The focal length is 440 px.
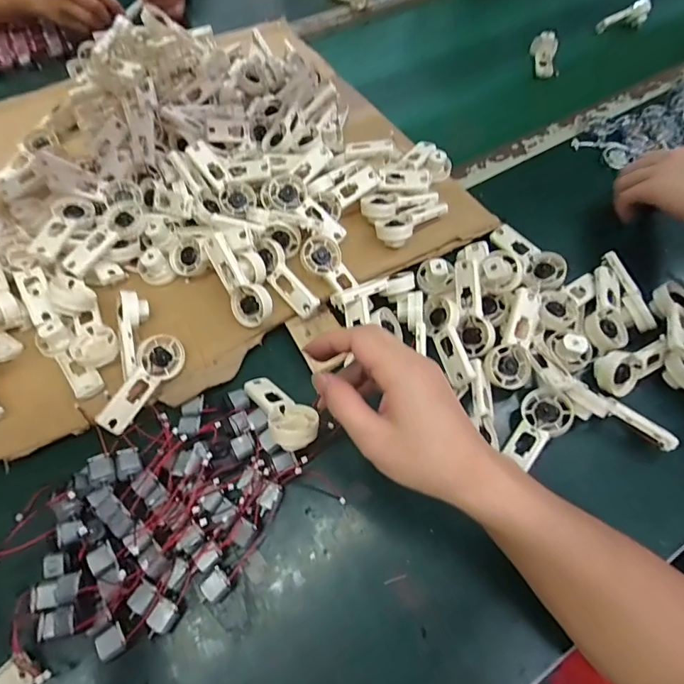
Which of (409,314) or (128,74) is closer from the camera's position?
(409,314)

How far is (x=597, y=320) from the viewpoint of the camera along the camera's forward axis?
0.42m

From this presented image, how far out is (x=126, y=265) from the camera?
0.47 metres

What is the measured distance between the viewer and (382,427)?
269mm

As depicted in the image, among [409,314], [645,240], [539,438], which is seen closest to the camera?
[539,438]

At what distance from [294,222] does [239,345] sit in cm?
13.3

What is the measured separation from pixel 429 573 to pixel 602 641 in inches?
4.52

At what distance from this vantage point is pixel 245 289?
1.342 feet

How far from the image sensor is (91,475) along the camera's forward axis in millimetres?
346

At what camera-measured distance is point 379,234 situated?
0.47 meters

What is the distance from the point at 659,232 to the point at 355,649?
0.51 m

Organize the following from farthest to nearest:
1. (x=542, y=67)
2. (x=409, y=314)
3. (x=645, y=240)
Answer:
1. (x=542, y=67)
2. (x=645, y=240)
3. (x=409, y=314)

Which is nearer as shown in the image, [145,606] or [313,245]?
[145,606]

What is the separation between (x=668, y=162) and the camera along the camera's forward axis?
43.6 cm

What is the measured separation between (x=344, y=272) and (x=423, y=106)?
740 mm

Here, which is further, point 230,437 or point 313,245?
point 313,245

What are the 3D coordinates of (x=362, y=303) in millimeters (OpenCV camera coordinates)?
(20, -38, 418)

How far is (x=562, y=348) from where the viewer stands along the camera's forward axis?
1.391 feet

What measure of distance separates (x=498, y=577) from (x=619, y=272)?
317 millimetres

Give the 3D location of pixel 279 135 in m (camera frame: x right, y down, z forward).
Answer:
(-0.077, -0.253, 0.527)

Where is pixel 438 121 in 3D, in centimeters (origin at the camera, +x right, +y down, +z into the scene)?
(21.3, -49.1, 96.6)

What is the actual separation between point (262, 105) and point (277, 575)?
535 mm

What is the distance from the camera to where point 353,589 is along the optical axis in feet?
1.13
